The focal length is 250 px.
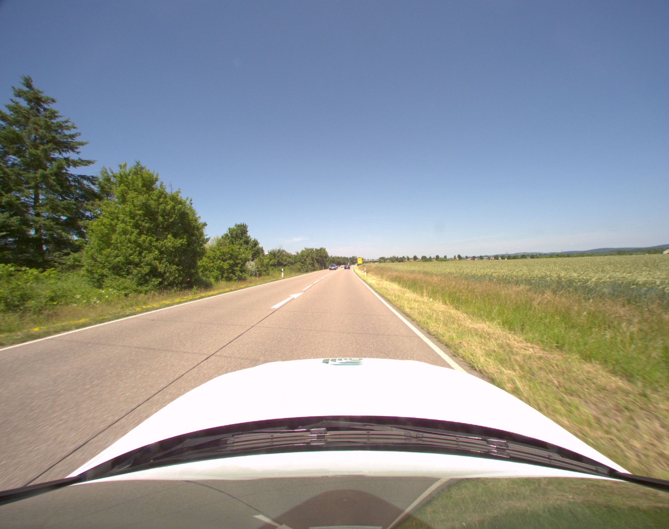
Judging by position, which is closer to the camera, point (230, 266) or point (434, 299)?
point (434, 299)

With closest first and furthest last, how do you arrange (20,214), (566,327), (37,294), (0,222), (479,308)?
(566,327), (479,308), (37,294), (0,222), (20,214)

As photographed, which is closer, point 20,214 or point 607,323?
point 607,323

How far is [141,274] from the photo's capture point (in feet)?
42.4

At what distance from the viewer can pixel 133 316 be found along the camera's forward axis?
25.2ft

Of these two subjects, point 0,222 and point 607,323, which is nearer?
point 607,323

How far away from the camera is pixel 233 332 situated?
564 cm

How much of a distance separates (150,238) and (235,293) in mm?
5384

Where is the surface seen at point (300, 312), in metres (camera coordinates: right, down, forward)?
(-1.23, 1.56, 7.93)

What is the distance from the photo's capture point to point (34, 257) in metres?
15.2

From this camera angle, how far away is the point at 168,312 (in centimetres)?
834

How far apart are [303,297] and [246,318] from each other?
186 inches

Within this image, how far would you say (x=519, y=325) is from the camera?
5.84 meters

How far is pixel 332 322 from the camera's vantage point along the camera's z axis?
6556 millimetres

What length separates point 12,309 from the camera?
8496mm

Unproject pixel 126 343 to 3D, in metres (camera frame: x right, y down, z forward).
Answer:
(-4.25, 1.58, 4.99)

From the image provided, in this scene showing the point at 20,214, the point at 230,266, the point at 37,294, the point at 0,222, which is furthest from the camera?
the point at 230,266

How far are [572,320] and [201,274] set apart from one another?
21785 millimetres

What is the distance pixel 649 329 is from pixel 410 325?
426cm

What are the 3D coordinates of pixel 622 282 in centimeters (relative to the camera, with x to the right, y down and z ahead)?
(789, 52, 696)

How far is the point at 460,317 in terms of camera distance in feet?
24.2

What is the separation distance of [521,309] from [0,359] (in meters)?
11.5

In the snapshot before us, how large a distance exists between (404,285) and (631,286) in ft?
35.4
